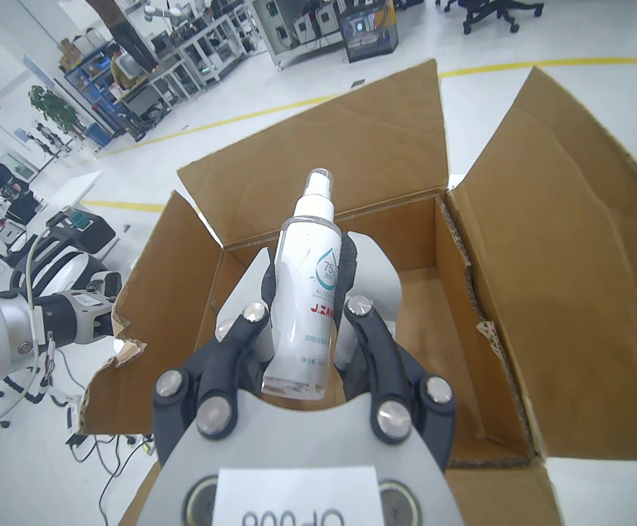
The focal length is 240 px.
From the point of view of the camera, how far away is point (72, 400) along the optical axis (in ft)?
4.335

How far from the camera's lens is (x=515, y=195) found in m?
0.163

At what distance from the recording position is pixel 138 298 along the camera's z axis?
0.207 meters

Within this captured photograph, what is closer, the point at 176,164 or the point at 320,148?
the point at 320,148

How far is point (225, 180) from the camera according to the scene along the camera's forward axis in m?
0.291

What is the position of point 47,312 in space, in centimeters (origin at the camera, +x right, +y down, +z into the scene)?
(-25.3, 5.6, 21.9)

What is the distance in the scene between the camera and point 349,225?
293mm

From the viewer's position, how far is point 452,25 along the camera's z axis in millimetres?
2074

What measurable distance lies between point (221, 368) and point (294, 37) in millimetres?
3957

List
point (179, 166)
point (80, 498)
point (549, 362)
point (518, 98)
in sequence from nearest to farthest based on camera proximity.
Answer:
point (549, 362), point (518, 98), point (80, 498), point (179, 166)

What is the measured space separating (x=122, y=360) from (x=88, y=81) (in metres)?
5.893

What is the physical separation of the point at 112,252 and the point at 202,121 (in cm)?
219.4

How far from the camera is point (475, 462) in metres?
0.140

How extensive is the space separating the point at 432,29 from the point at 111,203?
418.7 cm

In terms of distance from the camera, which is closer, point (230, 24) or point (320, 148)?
point (320, 148)

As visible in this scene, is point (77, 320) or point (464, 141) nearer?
point (77, 320)

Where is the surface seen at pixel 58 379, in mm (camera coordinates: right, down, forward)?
(-1737, 872, 1552)

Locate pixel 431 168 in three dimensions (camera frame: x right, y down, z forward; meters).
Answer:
(0.123, -0.086, 0.230)

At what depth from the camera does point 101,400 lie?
6.38 inches

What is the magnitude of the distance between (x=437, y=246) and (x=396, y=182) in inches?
4.92

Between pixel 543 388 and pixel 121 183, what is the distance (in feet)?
14.314

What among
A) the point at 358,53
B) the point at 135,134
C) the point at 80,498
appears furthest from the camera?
the point at 135,134

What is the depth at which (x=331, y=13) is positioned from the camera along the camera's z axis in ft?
8.148
